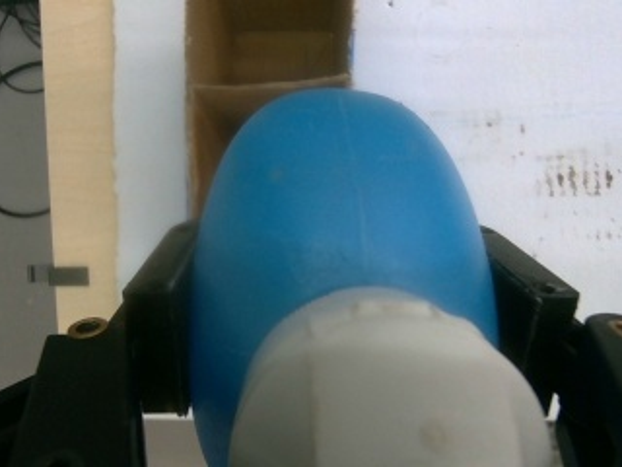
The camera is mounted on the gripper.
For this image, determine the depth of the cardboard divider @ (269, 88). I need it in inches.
10.1 inches.
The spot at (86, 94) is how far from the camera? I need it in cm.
43.0 centimeters.
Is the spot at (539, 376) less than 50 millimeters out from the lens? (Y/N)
N.
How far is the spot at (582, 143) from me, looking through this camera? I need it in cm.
41.5 centimeters.
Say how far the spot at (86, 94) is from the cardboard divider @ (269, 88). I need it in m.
0.280 meters.
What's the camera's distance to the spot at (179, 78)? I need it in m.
0.416 meters.
